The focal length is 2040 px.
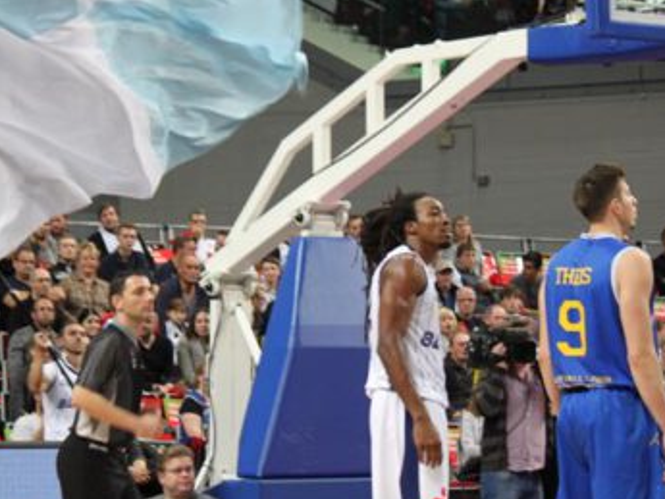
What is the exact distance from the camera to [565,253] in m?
8.71

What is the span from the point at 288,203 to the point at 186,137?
297cm

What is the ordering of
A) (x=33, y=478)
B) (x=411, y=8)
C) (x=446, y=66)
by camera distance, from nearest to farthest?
(x=33, y=478)
(x=446, y=66)
(x=411, y=8)

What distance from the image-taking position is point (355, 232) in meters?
20.7

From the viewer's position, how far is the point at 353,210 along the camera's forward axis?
29749 mm

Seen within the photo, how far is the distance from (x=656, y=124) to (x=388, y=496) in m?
20.2

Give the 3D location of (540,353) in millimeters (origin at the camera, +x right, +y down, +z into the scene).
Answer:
(922, 461, 9032)

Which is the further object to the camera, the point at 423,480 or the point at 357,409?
the point at 357,409

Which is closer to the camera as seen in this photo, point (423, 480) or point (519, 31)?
point (423, 480)

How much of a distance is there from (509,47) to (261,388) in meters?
2.73

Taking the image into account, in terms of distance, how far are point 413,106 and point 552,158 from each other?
627 inches

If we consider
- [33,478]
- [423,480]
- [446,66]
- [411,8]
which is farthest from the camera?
[411,8]

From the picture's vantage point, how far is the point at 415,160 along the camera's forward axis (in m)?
29.8

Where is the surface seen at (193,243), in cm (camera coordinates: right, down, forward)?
(-126, -5, 1854)

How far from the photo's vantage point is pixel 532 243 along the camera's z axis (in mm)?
27455

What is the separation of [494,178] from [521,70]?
160 centimetres

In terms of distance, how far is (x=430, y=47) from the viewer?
13.8m

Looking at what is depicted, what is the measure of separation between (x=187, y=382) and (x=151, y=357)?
1.45ft

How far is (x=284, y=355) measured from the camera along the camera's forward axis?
12.8 metres

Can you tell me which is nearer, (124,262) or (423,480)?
(423,480)

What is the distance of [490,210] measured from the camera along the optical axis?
96.3 ft

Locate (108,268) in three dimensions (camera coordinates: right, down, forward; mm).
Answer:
(-2134, 184, 19543)

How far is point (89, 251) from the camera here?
60.2 feet
